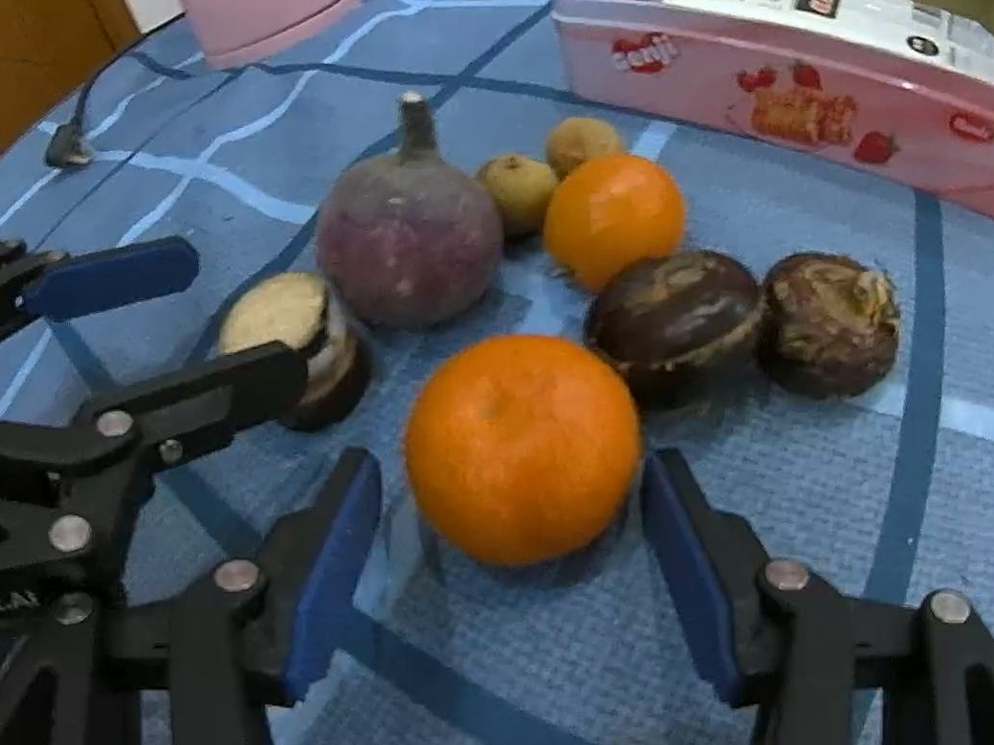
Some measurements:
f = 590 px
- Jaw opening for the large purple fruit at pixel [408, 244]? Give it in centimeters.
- I'd say 4.6 cm.
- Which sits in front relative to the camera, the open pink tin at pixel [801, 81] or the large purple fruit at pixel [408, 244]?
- That's the large purple fruit.
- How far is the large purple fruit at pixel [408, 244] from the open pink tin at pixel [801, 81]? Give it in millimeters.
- About 143 mm apart.
